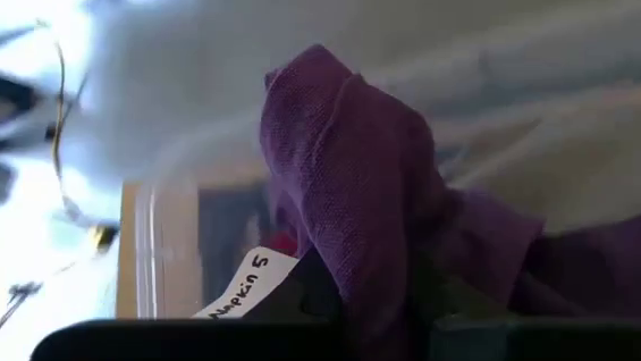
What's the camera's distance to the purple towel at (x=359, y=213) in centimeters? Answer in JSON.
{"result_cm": 7.5}
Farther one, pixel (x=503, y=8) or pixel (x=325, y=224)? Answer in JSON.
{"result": "pixel (x=503, y=8)"}
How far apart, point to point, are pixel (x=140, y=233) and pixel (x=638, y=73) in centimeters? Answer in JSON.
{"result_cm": 42.4}
